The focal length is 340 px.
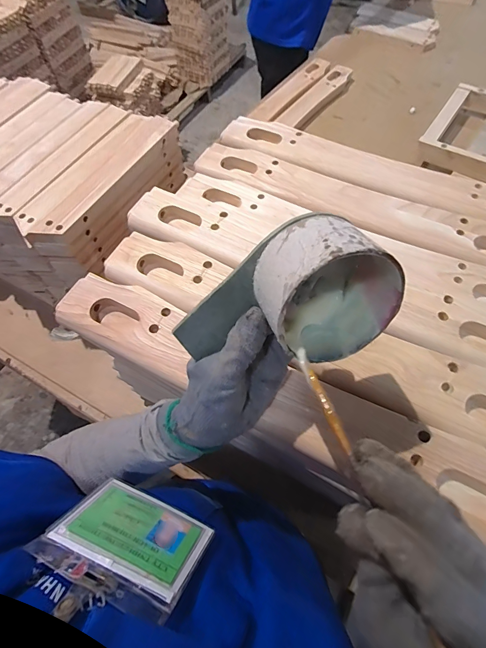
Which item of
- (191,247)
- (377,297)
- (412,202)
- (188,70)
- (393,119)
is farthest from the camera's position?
(188,70)

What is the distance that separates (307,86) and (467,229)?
829 millimetres

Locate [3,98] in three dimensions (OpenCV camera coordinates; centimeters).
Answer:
(-43.0, -40.6, 61.4)

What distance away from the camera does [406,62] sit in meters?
1.105

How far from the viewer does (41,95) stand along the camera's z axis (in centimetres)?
61.6

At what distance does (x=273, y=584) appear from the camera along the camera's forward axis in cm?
26.4

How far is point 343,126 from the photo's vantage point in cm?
94.2

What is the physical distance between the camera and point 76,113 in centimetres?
58.7

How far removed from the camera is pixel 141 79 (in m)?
1.614

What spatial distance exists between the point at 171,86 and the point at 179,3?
0.412 metres

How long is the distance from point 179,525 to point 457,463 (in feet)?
0.756

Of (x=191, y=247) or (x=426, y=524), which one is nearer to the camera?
(x=426, y=524)

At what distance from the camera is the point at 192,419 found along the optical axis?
0.856ft

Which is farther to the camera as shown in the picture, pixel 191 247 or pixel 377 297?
pixel 191 247

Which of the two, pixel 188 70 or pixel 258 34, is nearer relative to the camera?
pixel 258 34

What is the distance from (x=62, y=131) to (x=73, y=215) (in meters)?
0.200

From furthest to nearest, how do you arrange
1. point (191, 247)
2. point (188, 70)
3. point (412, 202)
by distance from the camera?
point (188, 70) → point (412, 202) → point (191, 247)

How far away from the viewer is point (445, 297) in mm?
358

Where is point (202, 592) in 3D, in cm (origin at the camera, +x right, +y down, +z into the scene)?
(-2.7, 18.1, 23.0)

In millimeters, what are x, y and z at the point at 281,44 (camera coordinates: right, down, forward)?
(132, -963, 1175)

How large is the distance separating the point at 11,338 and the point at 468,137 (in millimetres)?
1234

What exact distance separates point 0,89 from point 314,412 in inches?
31.06

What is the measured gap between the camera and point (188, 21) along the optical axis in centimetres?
198.2
